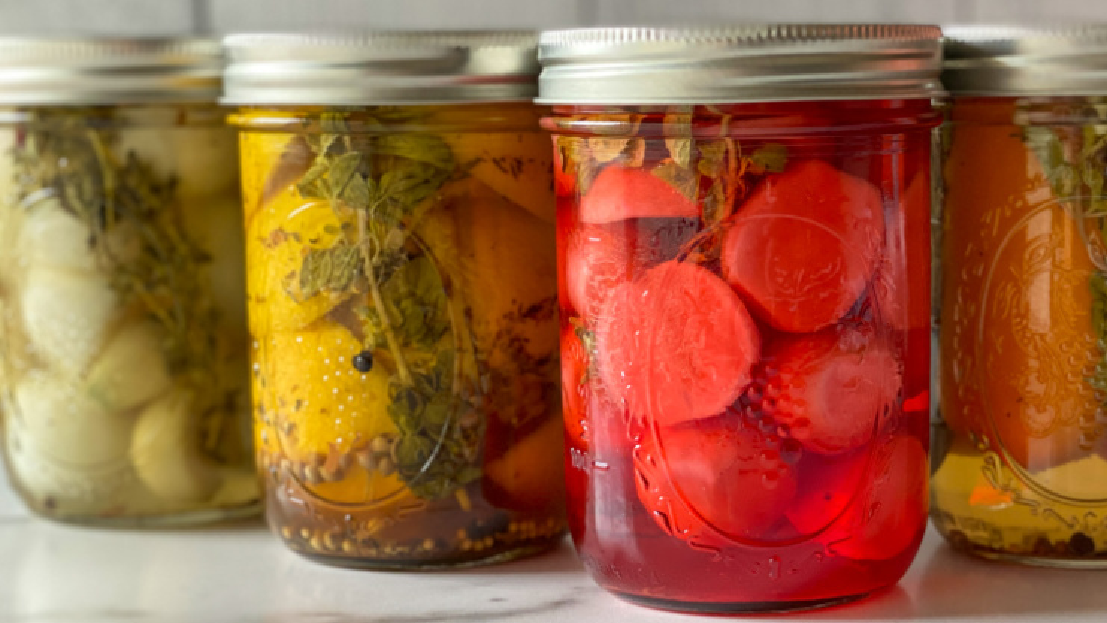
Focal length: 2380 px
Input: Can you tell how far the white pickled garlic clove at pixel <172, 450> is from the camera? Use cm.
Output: Approximately 61.5 centimetres.
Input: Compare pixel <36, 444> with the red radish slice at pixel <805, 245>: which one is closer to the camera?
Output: Pretty sure it's the red radish slice at pixel <805, 245>.
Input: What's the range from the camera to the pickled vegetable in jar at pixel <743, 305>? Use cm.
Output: Around 51.4 centimetres.
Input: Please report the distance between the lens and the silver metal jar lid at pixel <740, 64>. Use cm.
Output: 51.2 centimetres or so.
